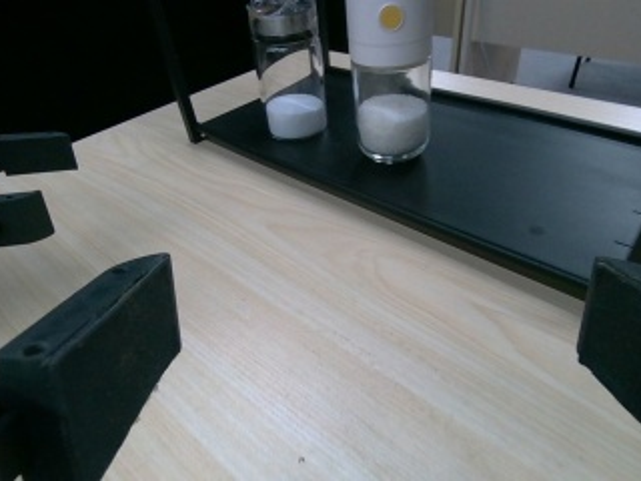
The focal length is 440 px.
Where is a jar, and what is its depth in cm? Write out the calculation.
Position in the image: (299, 83)
Opposite edges: (257, 72), (323, 63)
Size in the image = √((323 - 257)² + (72 - 63)²) = 67 px
Real size ≈ 5.7 cm
Depth = focal length · real size / size in the image = 440 · 5.7 / 67 = 37.4 cm
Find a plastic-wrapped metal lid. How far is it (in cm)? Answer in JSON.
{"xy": [273, 23], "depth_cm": 33.6}
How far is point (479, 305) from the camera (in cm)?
25.0
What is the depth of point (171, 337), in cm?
7.9
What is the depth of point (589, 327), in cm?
9.0
